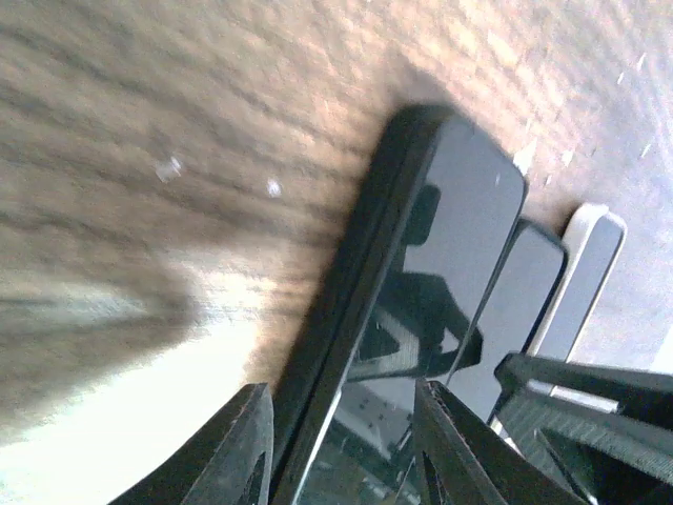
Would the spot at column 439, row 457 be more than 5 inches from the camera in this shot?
No.
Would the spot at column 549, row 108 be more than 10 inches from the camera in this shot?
No.
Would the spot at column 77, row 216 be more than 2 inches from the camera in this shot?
Yes.
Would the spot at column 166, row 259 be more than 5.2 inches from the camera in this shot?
No.
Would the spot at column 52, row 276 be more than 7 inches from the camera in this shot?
No.
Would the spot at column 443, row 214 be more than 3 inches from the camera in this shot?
Yes.
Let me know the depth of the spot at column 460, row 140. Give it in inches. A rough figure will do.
5 inches.
